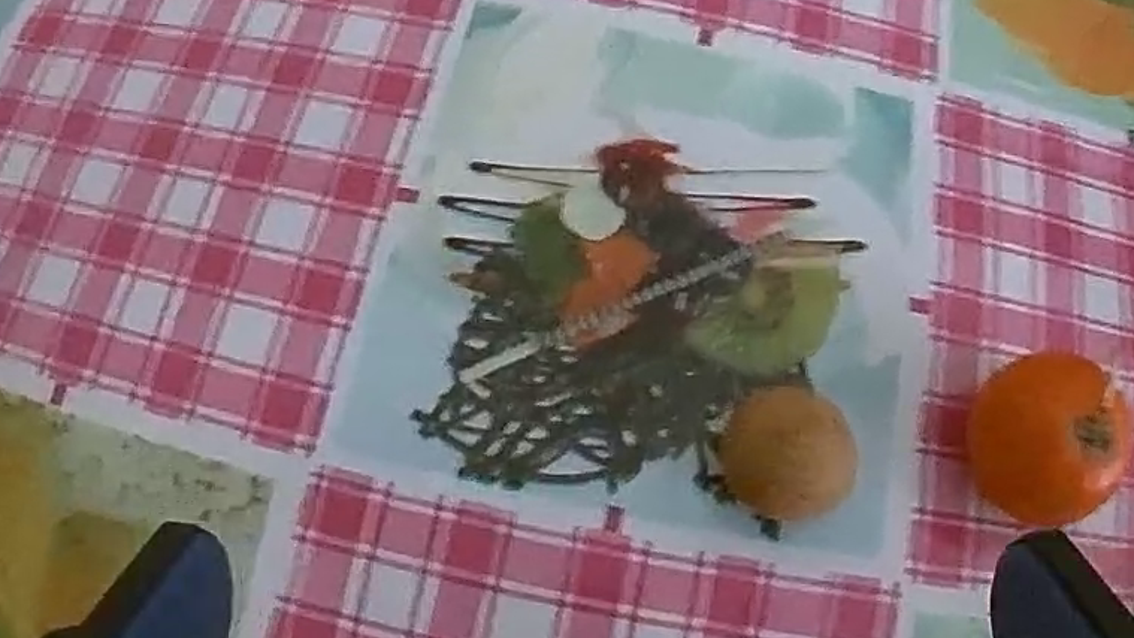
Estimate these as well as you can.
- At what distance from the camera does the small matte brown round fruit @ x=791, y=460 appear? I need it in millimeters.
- Approx. 164 millimetres
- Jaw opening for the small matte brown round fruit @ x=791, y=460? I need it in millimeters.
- Approx. 26 millimetres
